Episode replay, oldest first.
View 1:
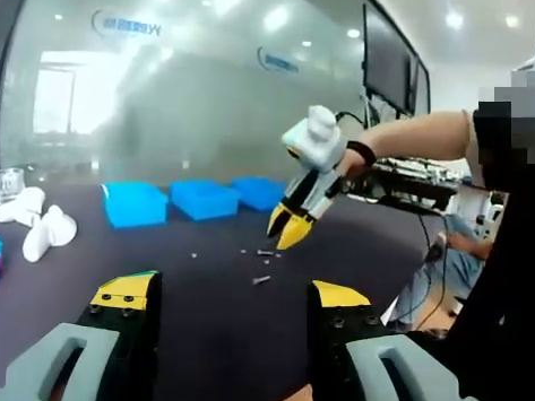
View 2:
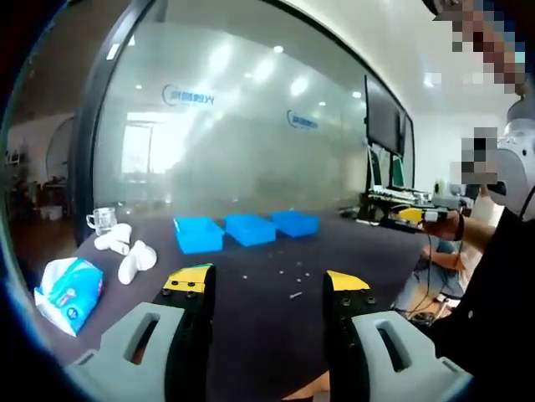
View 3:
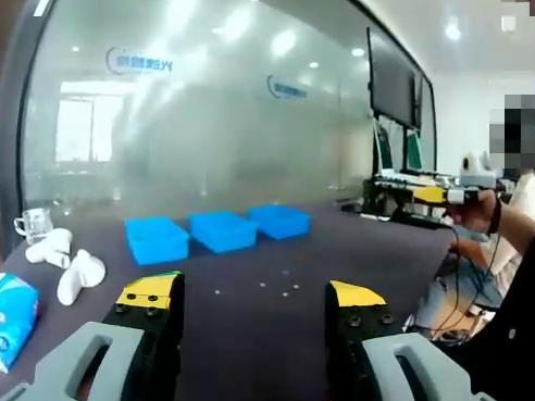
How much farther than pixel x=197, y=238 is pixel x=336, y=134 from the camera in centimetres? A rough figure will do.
64 cm.
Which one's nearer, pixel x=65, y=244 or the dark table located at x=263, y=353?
The dark table located at x=263, y=353.
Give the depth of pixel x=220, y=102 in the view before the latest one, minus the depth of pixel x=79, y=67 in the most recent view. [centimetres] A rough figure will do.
25 cm.
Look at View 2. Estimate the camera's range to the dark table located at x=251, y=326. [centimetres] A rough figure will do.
19 cm.
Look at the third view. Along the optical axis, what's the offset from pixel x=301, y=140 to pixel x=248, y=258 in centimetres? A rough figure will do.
-58 cm.
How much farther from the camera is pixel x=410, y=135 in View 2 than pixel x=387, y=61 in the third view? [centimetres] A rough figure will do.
184 cm.
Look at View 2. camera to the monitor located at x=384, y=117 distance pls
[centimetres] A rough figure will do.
84 cm.
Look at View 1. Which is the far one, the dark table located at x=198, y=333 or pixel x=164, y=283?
Pixel x=164, y=283.
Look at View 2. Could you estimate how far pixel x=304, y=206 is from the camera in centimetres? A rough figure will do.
105 cm.
